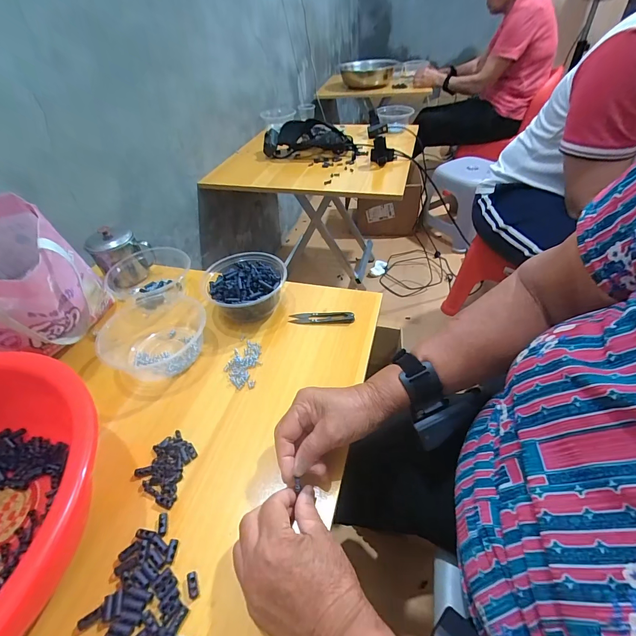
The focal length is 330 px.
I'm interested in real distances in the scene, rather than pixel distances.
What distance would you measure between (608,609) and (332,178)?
0.875 metres

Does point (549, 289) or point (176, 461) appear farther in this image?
point (176, 461)

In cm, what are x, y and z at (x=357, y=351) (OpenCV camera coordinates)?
(5.8, 4.8, 47.7)

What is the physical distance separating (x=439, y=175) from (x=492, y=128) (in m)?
0.344

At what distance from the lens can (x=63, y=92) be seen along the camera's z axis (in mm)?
552

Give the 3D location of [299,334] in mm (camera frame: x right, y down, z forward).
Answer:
(-28, 25, 507)

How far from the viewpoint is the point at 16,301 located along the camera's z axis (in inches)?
15.63

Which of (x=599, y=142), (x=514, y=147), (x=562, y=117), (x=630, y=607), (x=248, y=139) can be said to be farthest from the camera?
(x=248, y=139)

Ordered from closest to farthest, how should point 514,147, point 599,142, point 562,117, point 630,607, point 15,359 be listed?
point 630,607, point 15,359, point 599,142, point 562,117, point 514,147

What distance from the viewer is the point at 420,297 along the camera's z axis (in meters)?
1.248

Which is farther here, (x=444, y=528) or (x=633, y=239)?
(x=444, y=528)

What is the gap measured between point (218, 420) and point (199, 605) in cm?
17.4

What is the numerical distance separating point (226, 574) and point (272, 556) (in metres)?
0.082

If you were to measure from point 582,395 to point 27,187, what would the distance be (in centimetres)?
75.3

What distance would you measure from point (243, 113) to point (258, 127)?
0.057 meters

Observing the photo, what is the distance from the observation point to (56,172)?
1.848 feet

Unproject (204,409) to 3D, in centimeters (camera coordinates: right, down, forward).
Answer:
(-14.5, 11.6, 42.2)

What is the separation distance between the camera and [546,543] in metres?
0.197

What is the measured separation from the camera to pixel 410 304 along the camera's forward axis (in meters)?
1.228

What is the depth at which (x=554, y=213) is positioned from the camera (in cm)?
69.2

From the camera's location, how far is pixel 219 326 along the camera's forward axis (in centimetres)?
52.3

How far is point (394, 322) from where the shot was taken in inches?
46.02

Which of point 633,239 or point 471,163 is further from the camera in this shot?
point 471,163
